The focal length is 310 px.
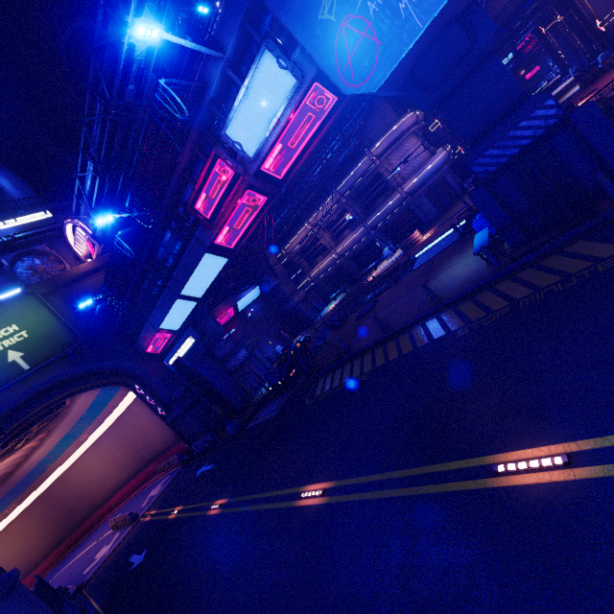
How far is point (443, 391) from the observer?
8.53m

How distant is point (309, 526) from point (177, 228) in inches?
591

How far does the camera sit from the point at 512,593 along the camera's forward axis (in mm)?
4102

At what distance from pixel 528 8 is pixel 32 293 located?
161ft

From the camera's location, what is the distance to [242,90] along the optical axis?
35.4 ft

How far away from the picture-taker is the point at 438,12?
7930 millimetres

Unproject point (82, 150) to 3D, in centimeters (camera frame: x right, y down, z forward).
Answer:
(-1703, -1187, 2323)

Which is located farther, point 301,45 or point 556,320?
point 301,45

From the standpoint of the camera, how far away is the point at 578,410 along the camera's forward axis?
212 inches

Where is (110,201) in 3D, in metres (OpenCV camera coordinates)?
(-17.90, -9.59, 28.02)

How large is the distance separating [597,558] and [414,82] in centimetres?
1345

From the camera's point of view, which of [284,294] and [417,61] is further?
[284,294]

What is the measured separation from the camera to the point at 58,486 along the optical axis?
38531 millimetres

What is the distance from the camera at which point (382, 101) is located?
94.5 ft

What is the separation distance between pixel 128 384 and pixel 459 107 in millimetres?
31845

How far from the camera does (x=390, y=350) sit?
1350 cm

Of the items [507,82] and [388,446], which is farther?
[507,82]

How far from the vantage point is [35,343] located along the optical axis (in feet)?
71.3

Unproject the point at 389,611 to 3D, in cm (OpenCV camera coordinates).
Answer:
(136, 503, 507)

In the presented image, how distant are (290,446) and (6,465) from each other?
38.1m

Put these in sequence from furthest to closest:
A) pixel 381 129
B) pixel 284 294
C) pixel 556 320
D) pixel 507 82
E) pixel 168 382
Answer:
pixel 284 294 > pixel 381 129 > pixel 168 382 > pixel 507 82 > pixel 556 320

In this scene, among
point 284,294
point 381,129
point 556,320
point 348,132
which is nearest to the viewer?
point 556,320

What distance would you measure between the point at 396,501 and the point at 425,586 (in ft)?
5.93
